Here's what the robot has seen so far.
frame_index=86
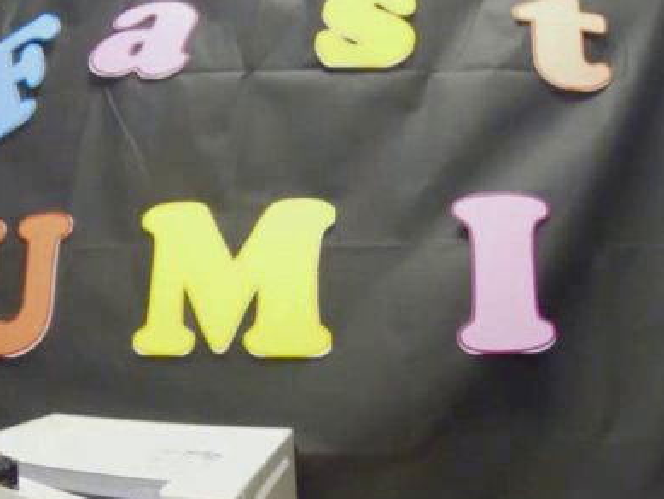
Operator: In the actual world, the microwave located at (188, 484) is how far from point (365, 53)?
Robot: about 88.6 cm
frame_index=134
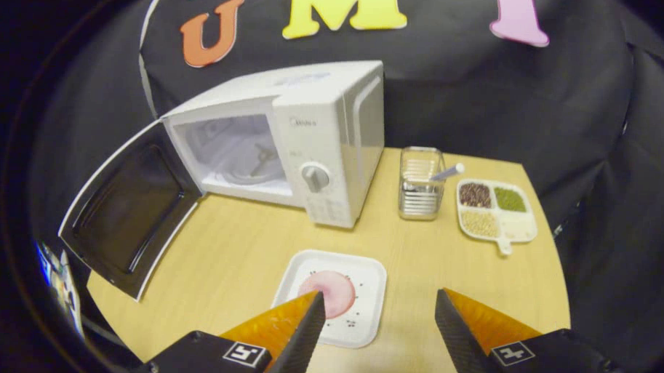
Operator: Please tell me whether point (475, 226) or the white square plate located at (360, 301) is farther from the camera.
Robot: point (475, 226)
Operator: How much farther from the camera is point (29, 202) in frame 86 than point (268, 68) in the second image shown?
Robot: 36.8 cm
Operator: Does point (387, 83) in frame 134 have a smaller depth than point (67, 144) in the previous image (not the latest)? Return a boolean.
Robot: true
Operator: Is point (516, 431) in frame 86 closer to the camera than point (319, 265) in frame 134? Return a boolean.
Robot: false
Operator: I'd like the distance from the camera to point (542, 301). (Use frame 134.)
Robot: about 19.5 cm
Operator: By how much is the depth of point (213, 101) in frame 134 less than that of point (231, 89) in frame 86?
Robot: 67.2 cm
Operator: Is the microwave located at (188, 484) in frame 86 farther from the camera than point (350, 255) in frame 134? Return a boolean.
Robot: true
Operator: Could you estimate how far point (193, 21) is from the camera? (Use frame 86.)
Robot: about 104.8 cm
